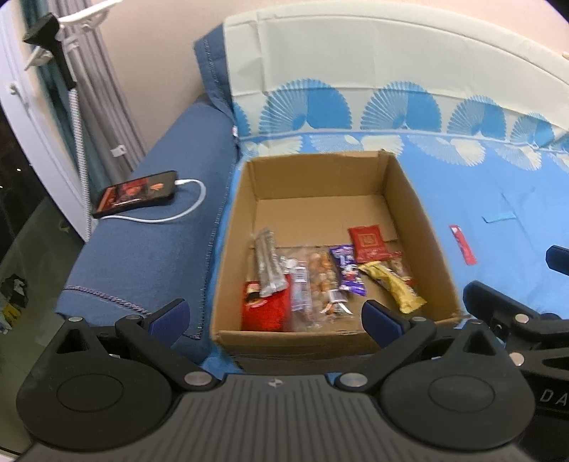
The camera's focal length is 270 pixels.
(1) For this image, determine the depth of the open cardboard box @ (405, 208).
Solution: 40.2 cm
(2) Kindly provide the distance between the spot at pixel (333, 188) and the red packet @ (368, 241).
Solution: 14.2 cm
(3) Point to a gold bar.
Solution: (393, 286)
